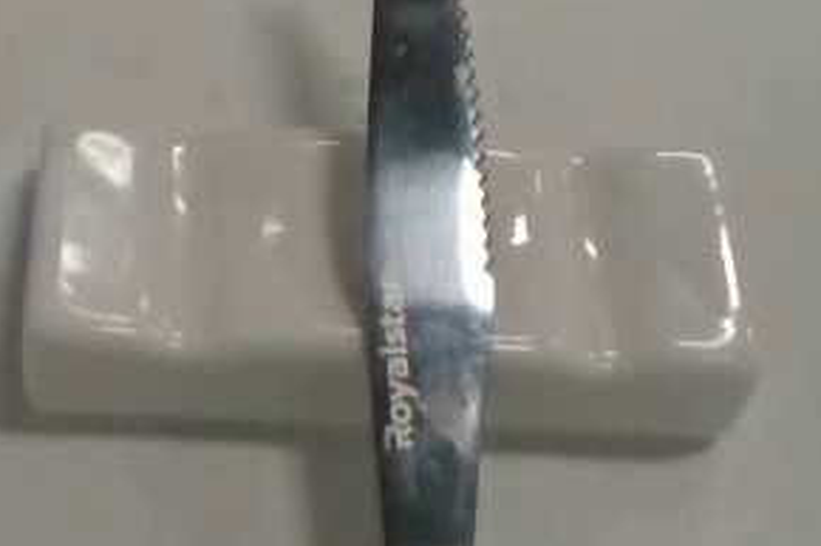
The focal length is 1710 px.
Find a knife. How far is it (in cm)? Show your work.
Position in the image: (426, 210)
Endpoints: (372, 388), (482, 388)
Span in the image = 482 - 372 = 110 px
Real span ≈ 1.5 cm
Depth = focal length * real span / span in the image = 1710 * 1.5 / 110 = 23.3 cm
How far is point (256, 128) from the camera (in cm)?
27.6
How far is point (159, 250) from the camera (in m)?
0.247
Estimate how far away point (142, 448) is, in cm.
25.2
